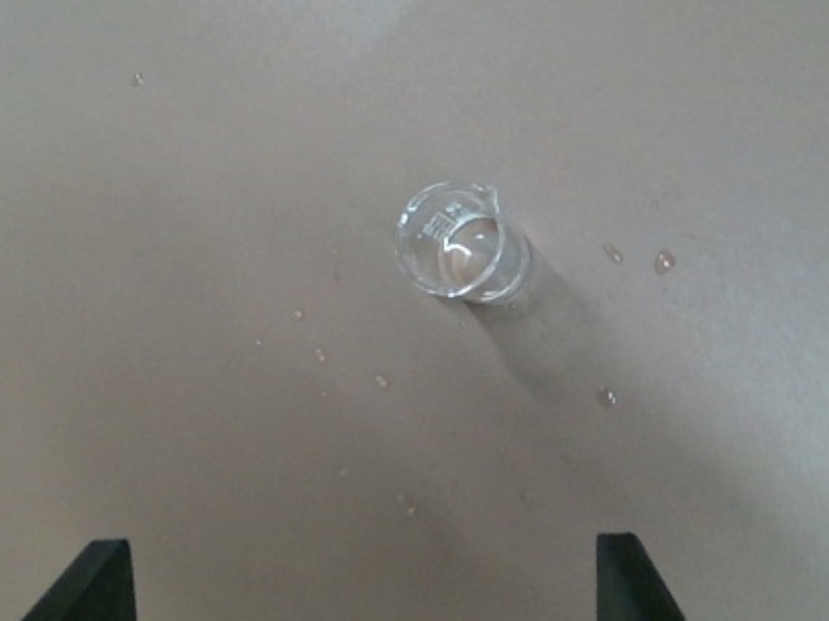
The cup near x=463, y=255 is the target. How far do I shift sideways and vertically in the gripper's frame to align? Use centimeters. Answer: right 3.5 cm; up 3.4 cm
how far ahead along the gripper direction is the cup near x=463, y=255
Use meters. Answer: 0.239 m
